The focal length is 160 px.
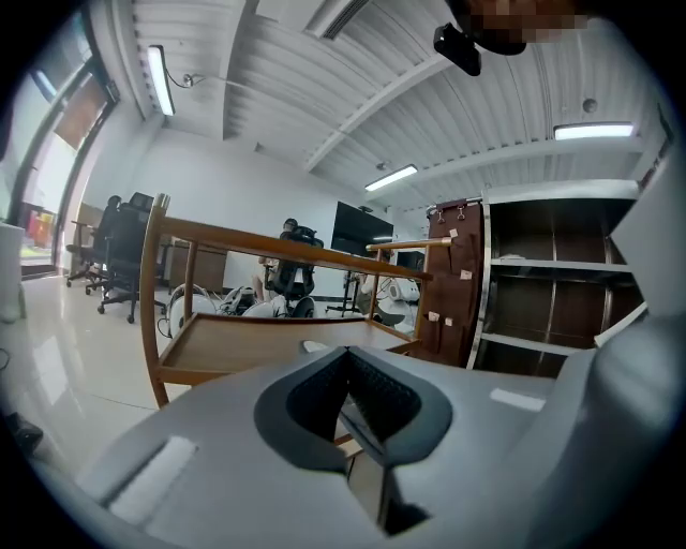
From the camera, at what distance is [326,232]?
11.200ft

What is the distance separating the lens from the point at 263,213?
2.640 m

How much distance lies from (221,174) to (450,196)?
4858 mm

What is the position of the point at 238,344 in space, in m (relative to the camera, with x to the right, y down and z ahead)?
(-0.234, 0.165, 0.307)

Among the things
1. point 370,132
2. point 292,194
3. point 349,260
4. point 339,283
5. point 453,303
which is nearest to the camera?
point 349,260

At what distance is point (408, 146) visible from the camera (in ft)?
7.084

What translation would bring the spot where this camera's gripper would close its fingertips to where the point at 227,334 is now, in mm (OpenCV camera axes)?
(-294, 103, 227)

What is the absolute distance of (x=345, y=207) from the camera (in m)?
2.246

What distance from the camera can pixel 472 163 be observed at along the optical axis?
1916 mm

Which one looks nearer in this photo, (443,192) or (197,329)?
(197,329)

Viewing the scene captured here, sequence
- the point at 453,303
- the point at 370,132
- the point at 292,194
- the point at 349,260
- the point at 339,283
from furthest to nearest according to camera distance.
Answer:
the point at 339,283 → the point at 292,194 → the point at 370,132 → the point at 453,303 → the point at 349,260

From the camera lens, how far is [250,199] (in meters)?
2.482

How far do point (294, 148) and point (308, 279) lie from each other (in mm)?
2590

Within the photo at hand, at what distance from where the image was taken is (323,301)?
343.2 cm

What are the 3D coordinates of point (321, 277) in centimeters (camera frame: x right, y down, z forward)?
(-46.6, 12.2, 342.4)

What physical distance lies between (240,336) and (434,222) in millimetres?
931

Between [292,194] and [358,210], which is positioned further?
[292,194]

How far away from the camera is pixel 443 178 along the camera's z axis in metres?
2.749

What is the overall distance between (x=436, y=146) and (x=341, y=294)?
348.4 cm

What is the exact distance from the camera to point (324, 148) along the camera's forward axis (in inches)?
92.83

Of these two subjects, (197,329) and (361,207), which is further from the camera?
(361,207)

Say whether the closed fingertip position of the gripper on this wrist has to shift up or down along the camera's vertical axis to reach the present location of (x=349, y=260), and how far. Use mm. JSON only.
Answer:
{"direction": "up", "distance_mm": 75}

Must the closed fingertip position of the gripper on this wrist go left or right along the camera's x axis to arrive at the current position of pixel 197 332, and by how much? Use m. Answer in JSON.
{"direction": "left", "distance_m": 0.351}

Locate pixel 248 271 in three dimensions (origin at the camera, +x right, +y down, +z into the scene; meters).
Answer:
(-1.651, 0.006, 2.579)

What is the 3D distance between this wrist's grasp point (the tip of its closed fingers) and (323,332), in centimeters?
40.9

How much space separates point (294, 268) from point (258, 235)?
5.016 ft

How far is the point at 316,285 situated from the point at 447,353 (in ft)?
9.700
